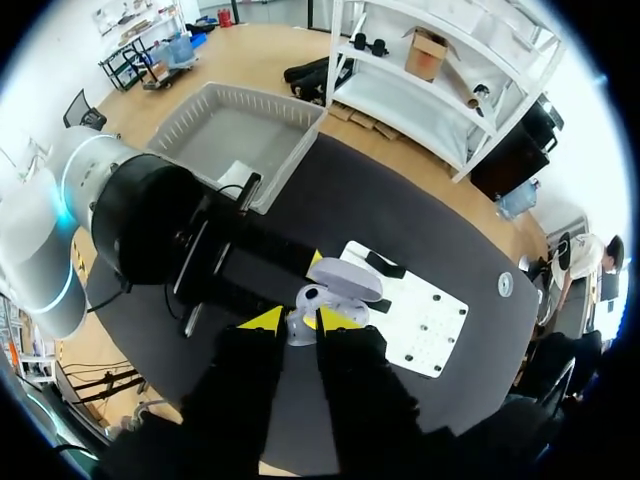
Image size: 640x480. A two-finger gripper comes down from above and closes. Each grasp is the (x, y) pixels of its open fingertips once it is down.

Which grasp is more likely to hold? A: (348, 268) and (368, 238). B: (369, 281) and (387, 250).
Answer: B

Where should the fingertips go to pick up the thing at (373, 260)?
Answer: [[376, 278], [386, 256]]

